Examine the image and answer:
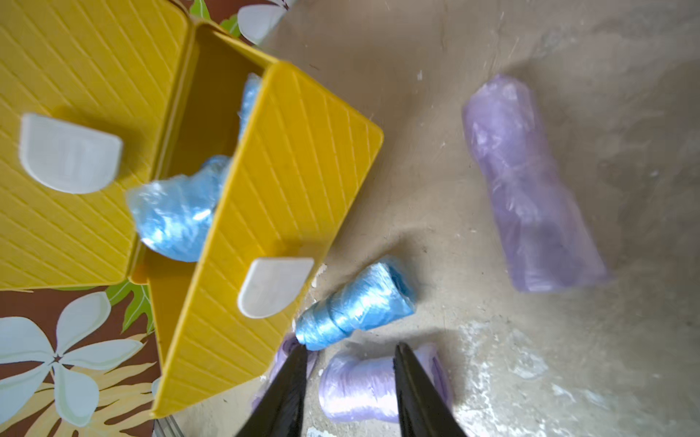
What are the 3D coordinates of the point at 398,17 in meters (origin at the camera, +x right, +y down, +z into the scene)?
(0.048, -0.179, 0.236)

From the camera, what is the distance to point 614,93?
0.421 feet

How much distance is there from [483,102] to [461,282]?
10.6 cm

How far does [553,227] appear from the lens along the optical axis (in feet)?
0.371

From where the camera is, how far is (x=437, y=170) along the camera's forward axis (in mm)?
189

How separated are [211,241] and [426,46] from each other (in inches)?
8.66

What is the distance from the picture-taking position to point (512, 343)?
0.475ft

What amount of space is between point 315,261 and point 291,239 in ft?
0.090

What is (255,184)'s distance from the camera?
100 mm

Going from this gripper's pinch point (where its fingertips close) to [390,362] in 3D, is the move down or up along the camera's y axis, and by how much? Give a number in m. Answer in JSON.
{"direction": "down", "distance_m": 0.045}

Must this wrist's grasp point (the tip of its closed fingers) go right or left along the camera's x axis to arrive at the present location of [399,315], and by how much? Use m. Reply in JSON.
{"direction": "right", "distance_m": 0.036}

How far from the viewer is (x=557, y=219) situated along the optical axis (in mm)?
112

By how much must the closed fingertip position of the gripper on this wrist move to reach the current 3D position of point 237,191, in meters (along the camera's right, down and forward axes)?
(-0.045, -0.061, 0.002)

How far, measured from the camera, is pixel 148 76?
137 millimetres

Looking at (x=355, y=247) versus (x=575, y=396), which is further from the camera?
(x=355, y=247)

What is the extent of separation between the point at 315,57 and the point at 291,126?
11.17 inches

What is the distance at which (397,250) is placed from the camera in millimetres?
205

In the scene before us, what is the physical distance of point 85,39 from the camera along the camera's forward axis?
11.8 cm

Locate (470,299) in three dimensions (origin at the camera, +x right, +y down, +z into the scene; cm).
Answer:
(8.1, 5.1, 16.3)

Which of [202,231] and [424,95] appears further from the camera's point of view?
[424,95]

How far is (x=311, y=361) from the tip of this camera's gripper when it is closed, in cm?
17.0

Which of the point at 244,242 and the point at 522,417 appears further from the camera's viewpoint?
the point at 522,417

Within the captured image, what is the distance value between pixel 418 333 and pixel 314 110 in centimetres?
16.2

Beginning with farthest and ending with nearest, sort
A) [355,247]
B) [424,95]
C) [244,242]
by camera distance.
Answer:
[355,247], [424,95], [244,242]

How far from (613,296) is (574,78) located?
0.113 m

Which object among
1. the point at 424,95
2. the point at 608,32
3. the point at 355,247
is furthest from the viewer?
the point at 355,247

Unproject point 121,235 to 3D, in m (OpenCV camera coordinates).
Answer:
(-0.156, 0.012, 0.168)
